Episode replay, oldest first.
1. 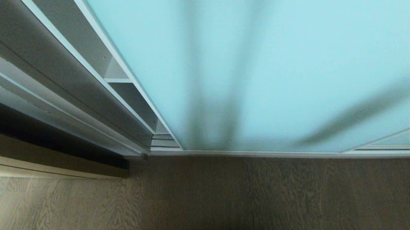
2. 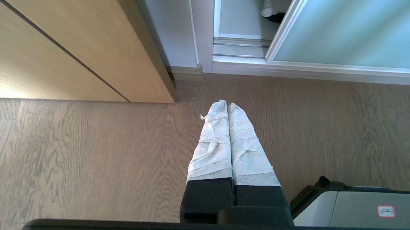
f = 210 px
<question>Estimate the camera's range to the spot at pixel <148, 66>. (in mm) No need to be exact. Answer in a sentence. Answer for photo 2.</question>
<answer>Its depth is about 443 millimeters.</answer>
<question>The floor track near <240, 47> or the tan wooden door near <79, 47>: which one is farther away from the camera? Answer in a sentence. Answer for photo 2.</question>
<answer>The floor track is farther.</answer>
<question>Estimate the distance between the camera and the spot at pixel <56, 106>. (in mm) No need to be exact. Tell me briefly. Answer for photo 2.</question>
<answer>Roughly 739 millimeters from the viewpoint.</answer>
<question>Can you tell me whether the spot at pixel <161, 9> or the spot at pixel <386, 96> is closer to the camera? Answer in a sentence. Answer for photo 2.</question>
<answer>The spot at pixel <161, 9> is in front.</answer>
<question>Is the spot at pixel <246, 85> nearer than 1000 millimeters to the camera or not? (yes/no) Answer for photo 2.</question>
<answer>Yes</answer>
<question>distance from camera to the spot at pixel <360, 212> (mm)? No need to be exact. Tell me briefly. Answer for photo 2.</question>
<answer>423 millimeters.</answer>
